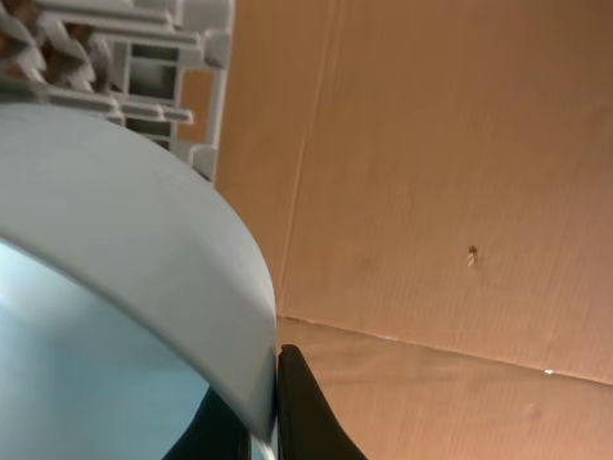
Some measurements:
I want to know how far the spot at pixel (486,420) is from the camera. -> 48.7 cm.
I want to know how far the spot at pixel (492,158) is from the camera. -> 43.6 cm.
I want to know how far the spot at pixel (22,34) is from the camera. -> 21.5 cm.
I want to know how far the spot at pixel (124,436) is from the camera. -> 13.2 cm.
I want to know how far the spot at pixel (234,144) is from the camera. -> 45.4 cm.
